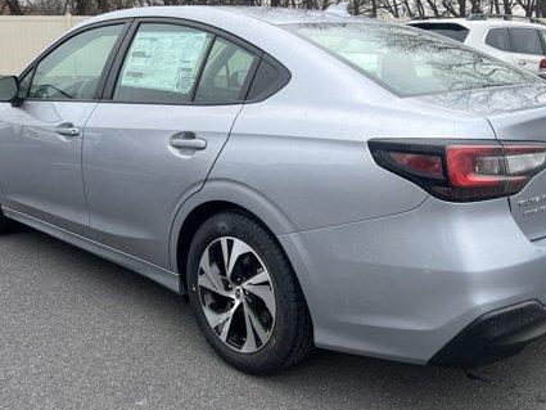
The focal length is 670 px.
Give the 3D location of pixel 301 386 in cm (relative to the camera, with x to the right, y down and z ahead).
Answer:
(12, 76, 284)

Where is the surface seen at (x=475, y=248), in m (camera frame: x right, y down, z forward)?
(0.66, 0.14, 2.17)

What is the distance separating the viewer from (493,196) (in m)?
2.21

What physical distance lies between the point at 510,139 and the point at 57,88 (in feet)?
9.12

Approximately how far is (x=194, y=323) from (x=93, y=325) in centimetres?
51

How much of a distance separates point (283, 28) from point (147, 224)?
113 cm

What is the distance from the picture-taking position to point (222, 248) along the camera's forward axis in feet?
9.48

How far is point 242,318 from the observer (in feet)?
9.53

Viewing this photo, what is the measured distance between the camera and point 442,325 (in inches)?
87.6

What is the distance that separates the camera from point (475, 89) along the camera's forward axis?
9.19 feet

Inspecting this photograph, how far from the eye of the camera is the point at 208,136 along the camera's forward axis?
2.89 m

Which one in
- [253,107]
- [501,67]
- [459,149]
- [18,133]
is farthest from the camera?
[18,133]

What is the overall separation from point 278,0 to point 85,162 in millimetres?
25198

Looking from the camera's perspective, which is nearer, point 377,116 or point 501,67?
point 377,116

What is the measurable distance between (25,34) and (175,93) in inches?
850

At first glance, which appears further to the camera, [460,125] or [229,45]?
[229,45]

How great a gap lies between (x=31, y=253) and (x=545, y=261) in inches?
134

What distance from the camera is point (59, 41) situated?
13.6ft

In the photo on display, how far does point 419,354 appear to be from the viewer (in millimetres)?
2319

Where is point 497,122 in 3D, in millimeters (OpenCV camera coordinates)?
(763, -279, 2243)

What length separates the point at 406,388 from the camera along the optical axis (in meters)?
2.80

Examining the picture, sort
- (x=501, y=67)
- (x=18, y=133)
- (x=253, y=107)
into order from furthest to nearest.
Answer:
(x=18, y=133)
(x=501, y=67)
(x=253, y=107)

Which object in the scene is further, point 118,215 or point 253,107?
point 118,215
